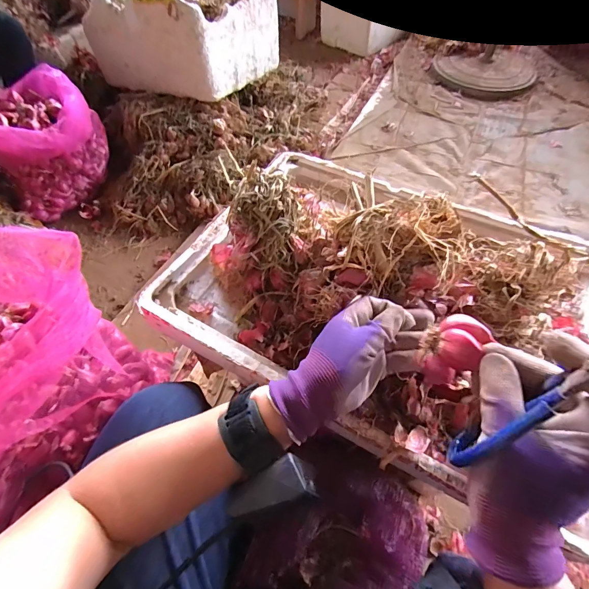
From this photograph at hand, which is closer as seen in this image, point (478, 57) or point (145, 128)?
point (145, 128)

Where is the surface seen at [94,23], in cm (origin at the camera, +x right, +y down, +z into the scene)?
(-69.3, -93.9, 119.1)

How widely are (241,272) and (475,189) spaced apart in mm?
995

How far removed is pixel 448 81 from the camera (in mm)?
1503

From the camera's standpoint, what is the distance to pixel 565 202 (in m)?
1.108

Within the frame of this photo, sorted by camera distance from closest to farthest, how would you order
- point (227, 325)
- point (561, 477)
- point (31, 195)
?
1. point (561, 477)
2. point (227, 325)
3. point (31, 195)

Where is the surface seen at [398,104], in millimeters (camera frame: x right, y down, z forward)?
(425, -778, 1430)

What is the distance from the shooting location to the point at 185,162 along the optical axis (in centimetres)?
113.3

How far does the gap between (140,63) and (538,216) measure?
1452mm

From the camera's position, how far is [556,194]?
1.129 meters

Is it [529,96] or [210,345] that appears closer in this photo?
[210,345]

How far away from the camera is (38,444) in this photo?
0.405 metres

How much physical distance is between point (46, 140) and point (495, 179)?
140.6 cm

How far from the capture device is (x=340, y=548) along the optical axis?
0.510 m

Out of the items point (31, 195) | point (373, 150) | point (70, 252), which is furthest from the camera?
point (373, 150)

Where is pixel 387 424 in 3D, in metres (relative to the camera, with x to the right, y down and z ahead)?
(0.101, 0.142, 0.391)

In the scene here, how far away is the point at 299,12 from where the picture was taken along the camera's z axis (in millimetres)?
1789

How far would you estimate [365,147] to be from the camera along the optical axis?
1280 mm

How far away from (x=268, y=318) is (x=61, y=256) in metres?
0.243

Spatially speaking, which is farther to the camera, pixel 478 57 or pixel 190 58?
pixel 478 57

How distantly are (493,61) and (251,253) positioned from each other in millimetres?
1677

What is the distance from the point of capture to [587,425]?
21.0cm

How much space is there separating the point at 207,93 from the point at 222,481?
1.231 metres
